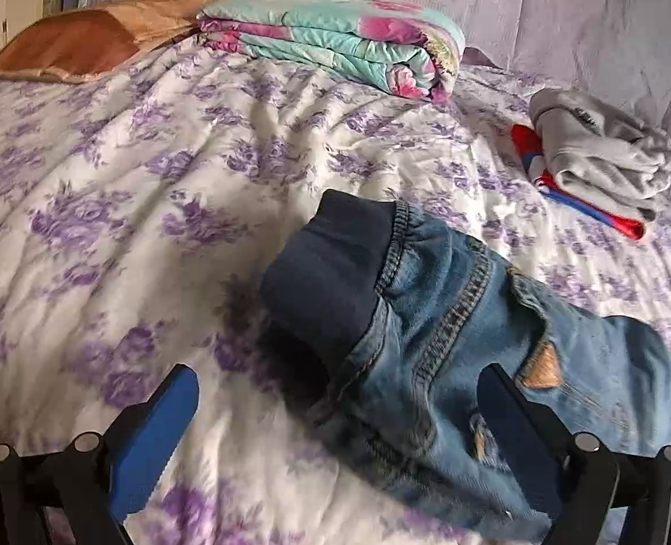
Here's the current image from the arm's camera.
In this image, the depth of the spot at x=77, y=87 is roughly 33 cm.
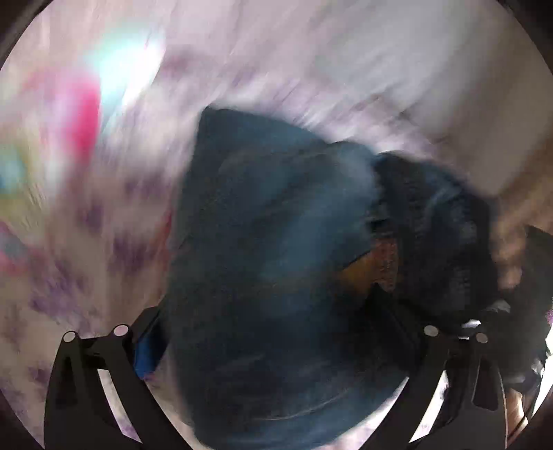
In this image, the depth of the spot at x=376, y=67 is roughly 35 cm.
